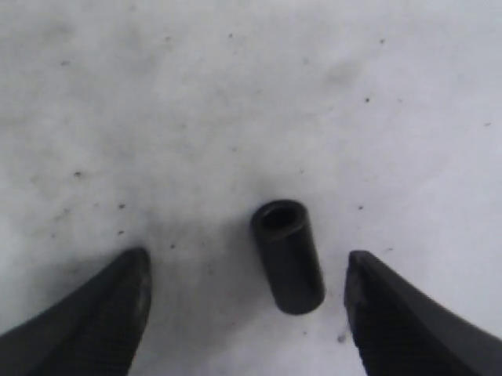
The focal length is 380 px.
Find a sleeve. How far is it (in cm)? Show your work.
Location: (288, 255)
Edges: (262, 263), (316, 251)
Size in the image = √((316 − 262)² + (263 − 251)²) = 55 px
Actual size ≈ 1.9 cm
Distance from the camera = focal length × actual size ÷ size in the image = 380 × 1.9 ÷ 55 = 13.1 cm
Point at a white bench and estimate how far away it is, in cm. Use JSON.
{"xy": [236, 94], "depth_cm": 10.4}
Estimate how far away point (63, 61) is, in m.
0.089
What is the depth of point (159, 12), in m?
0.091
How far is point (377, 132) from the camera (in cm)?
12.3
